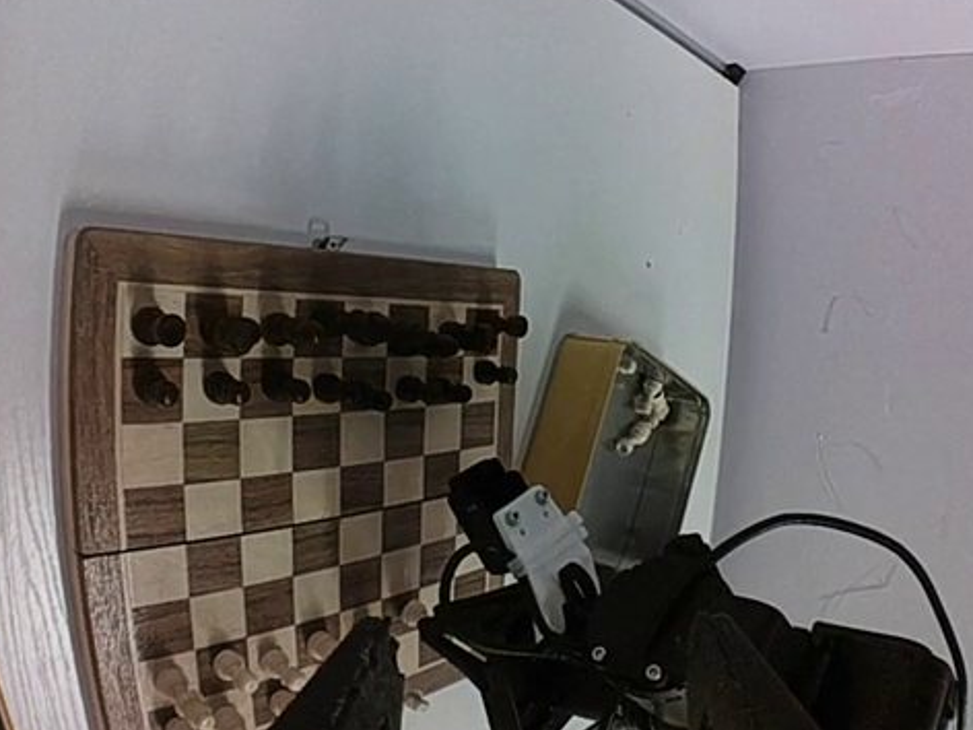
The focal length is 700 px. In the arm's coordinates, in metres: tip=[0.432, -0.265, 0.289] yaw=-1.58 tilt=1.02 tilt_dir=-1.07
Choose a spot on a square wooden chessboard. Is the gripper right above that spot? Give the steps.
Square wooden chessboard: at (246, 528)
Where the gripper would land: (40, 404)
Error right in the image: about 0.094 m
Error up in the image: about -0.068 m
Image right, in the arm's axes = (cos(yaw), sin(yaw)) = (cos(-1.58), sin(-1.58)) = (-0.009, -1.000)
Image up, in the arm's axes = (-sin(yaw), cos(yaw)) = (1.000, -0.009)
Move = error right * image right + error up * image up = 0.094 * (-0.009, -1.000) + (-0.068) * (1.000, -0.009) = (-0.069, -0.093) m
New position = tip + move = (0.432, -0.265) + (-0.069, -0.093) = (0.363, -0.358) m
Distance to move = sqrt((-0.069)^2 + (-0.093)^2) = 0.116 m
Lined up (within 0.02 m)? 0.116 >= 0.02, so no
